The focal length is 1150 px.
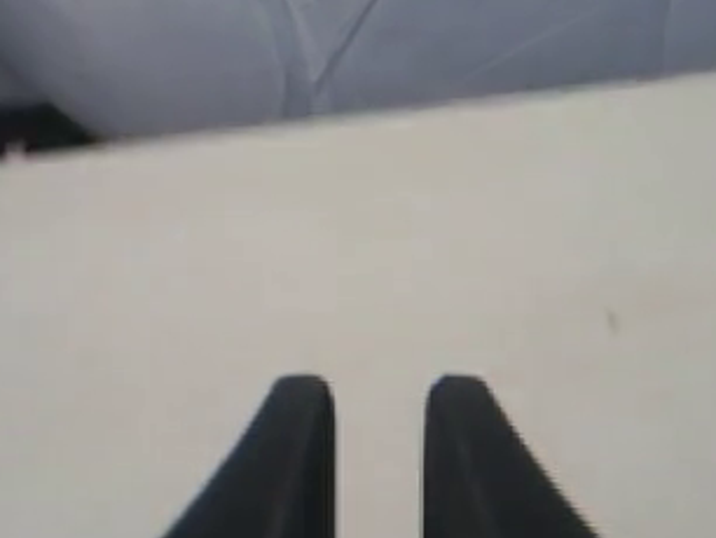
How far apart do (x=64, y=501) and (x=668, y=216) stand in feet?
1.03

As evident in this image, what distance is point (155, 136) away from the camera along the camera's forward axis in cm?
82.9

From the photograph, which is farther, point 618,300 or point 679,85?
point 679,85

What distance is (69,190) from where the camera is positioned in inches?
23.81

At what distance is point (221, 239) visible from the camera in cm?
57.5

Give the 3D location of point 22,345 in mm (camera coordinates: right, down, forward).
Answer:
(-150, 33, 526)

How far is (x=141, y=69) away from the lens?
0.78 meters

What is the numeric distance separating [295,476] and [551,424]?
404mm

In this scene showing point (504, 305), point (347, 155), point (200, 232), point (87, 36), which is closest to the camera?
point (504, 305)

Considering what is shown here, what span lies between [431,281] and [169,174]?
0.16m

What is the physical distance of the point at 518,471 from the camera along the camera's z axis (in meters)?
0.10

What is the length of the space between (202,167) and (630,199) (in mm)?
226

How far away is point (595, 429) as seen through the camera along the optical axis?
485 mm

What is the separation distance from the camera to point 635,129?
0.63 metres

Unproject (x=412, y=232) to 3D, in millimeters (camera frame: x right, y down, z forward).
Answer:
(27, -18, 575)

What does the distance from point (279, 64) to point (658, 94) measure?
265mm

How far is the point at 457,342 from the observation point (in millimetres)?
521

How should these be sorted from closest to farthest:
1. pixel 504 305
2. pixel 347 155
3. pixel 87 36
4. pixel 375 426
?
pixel 375 426
pixel 504 305
pixel 347 155
pixel 87 36

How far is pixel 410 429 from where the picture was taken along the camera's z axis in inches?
19.14

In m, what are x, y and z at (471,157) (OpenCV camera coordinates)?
(0.061, -0.060, 0.617)

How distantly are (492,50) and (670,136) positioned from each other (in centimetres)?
20.4

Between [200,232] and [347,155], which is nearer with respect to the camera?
[200,232]

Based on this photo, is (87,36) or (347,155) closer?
(347,155)
